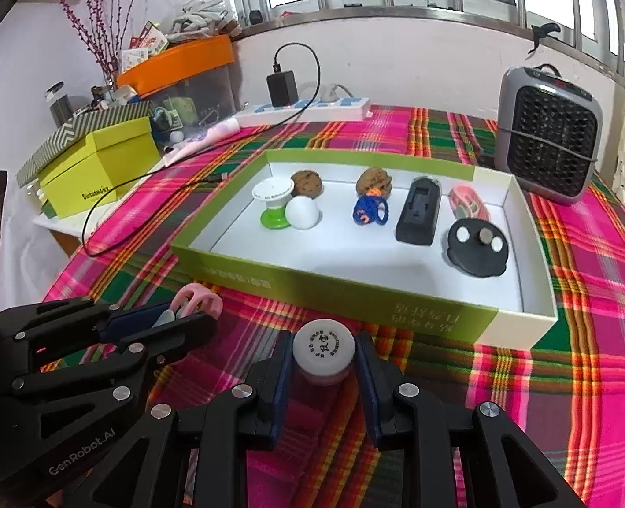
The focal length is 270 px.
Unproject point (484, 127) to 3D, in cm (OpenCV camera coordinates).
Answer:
(28.7, -22.0, 35.4)

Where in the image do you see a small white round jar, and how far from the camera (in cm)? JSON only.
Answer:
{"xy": [322, 343], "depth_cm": 10.7}

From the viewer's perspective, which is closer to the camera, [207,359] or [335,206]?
[207,359]

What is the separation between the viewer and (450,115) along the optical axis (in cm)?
39.8

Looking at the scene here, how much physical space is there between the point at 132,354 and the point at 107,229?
0.995ft

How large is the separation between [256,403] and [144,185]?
416mm

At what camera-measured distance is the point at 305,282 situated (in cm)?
13.7

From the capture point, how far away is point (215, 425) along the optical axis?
5.9 centimetres

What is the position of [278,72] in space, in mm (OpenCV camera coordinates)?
(-63, -328, 407)

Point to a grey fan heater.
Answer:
[548, 134]

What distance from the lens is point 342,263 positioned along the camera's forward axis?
182 millimetres

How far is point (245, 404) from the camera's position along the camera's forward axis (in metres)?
0.070

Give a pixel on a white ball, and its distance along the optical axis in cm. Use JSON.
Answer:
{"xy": [302, 212], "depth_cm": 20.0}

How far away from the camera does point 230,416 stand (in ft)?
0.209

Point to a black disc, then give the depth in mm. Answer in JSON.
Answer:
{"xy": [478, 246], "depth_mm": 150}

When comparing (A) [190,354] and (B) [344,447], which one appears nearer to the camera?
(B) [344,447]

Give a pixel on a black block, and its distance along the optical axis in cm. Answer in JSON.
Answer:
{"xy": [420, 216], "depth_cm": 17.6}

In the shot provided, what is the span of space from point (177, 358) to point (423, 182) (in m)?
0.205

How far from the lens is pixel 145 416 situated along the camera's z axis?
0.058 m

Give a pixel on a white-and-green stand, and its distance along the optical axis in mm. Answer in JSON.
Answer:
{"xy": [273, 203], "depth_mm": 205}

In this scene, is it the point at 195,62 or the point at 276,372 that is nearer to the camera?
the point at 276,372

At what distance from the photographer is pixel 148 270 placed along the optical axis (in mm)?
214

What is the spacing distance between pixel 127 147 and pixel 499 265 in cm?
52.6
